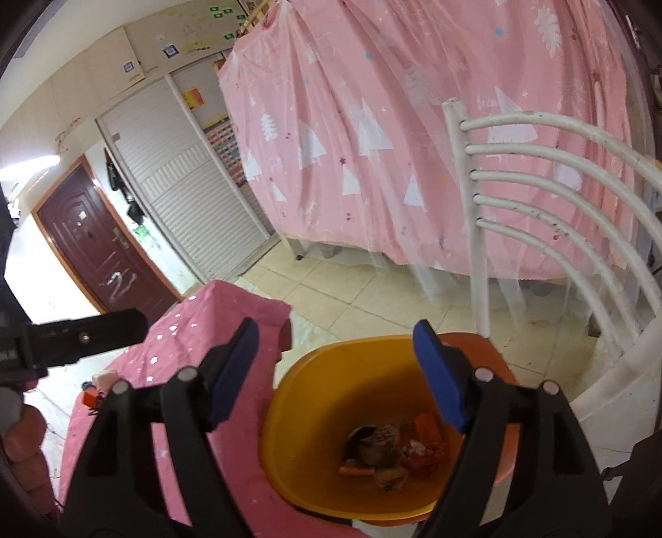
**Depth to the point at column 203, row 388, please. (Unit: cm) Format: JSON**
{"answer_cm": 6.6}

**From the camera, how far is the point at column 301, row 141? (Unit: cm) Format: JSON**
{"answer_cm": 112.6}

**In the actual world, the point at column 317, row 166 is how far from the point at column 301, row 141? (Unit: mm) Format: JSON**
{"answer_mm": 150}

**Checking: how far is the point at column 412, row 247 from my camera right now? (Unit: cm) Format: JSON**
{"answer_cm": 95.4}

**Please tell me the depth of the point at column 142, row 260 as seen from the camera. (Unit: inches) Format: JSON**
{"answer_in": 83.9}

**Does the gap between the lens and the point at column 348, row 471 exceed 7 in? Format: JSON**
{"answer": true}

